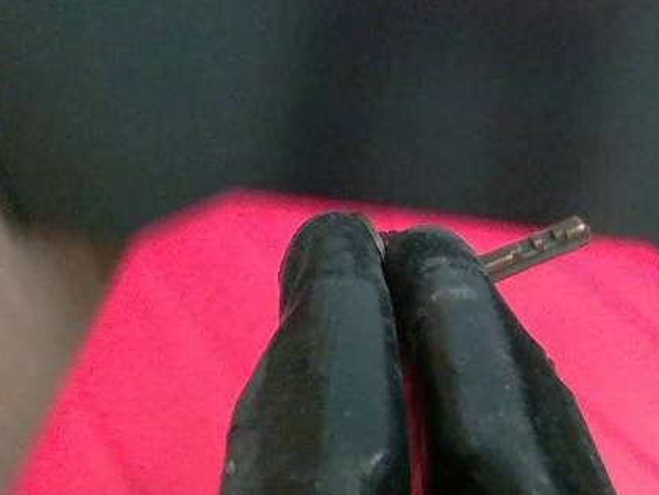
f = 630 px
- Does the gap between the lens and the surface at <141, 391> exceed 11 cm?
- yes
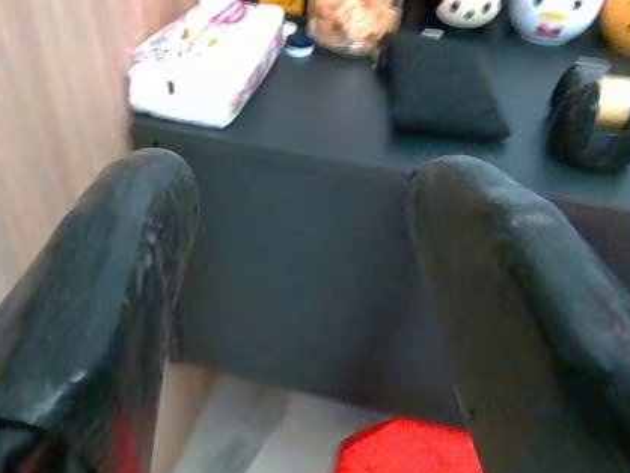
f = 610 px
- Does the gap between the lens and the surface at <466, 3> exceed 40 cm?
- yes
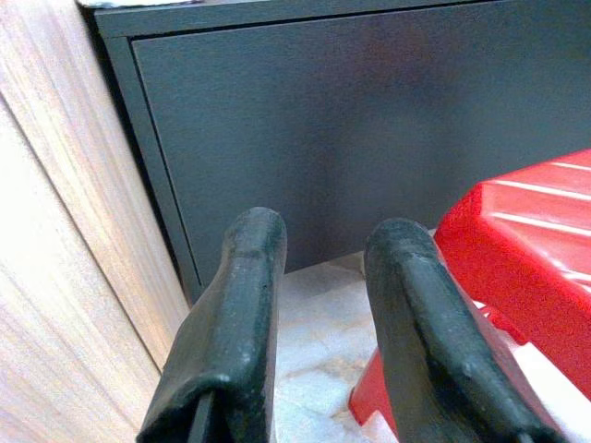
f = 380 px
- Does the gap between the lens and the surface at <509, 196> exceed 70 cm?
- no
